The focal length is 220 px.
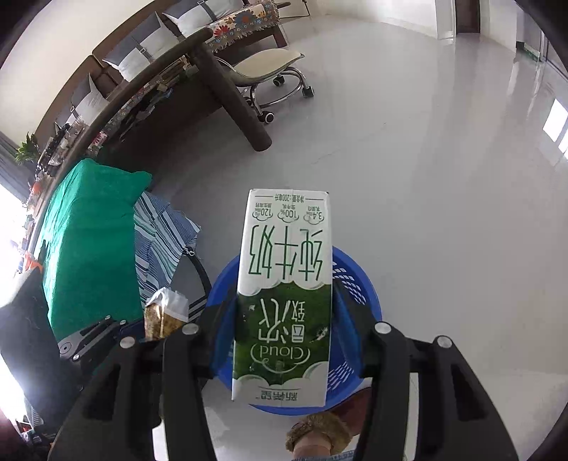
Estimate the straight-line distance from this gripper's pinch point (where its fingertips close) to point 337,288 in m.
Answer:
0.034

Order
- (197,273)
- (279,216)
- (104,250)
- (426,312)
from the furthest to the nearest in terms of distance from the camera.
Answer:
(197,273)
(426,312)
(104,250)
(279,216)

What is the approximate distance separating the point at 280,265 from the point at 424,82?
111.8 cm

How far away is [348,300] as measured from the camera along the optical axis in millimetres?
100

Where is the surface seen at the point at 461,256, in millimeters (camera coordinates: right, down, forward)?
(453, 52, 419)

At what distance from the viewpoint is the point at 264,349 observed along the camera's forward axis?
97 mm

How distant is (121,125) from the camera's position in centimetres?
70.1

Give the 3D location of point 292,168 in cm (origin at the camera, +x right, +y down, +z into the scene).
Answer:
(3.0, -21.2, 67.3)

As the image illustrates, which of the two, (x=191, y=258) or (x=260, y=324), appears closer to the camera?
(x=260, y=324)

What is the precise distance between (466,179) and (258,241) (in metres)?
0.692

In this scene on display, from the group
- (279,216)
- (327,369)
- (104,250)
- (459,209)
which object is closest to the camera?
(327,369)

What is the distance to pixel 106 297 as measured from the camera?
0.677 ft

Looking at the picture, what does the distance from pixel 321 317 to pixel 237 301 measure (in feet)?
0.142

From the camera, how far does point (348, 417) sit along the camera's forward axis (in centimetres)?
32.7

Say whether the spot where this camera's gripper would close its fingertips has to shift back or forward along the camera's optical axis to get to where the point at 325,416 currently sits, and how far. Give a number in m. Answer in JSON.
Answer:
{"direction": "forward", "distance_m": 0.202}

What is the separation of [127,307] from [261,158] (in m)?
0.640

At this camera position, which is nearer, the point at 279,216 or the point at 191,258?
the point at 279,216

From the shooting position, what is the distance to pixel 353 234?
538mm

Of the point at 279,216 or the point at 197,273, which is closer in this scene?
the point at 279,216

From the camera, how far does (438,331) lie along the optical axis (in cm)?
38.2

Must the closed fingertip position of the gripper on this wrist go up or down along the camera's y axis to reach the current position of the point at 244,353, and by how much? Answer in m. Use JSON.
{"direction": "down", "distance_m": 0.022}

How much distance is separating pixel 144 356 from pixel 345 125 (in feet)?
2.630

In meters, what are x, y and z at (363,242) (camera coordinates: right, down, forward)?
(0.200, 0.016, 0.523)

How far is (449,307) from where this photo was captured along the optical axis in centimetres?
39.1

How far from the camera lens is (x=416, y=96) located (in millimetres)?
642

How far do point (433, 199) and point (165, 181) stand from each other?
1054 millimetres

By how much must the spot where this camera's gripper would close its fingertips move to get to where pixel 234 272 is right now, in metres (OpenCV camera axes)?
(-0.079, 0.022, 0.208)
